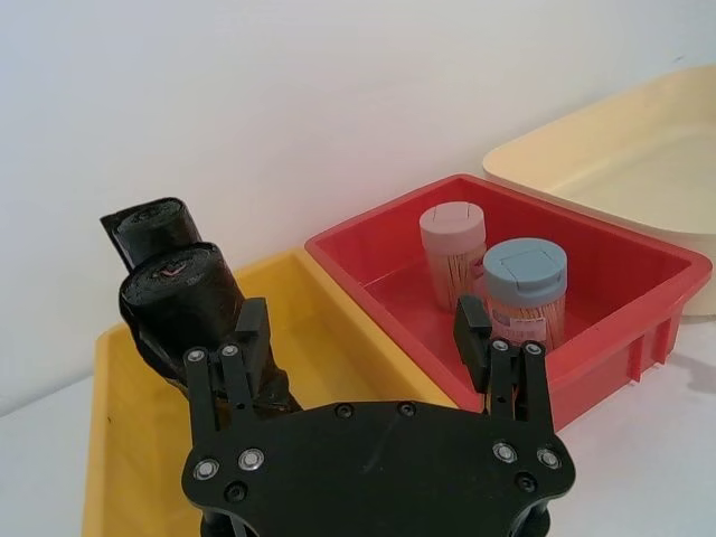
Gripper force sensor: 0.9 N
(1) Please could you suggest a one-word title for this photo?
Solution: Bins
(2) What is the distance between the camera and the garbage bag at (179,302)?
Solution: 18.7 centimetres
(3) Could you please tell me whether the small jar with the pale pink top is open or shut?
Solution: It is shut.
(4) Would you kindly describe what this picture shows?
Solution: A black gripper is in front of a yellow bin holding black rolls, a red bin holding two small jars of thin wooden sticks, and a cream-coloured container, all against a white wall.
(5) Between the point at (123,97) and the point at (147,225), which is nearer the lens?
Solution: the point at (147,225)
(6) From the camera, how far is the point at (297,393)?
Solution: 33.2 centimetres
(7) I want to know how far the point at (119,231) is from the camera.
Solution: 24.8 centimetres
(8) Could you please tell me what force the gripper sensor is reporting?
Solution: The gripper force sensor is reporting 0.9 N.
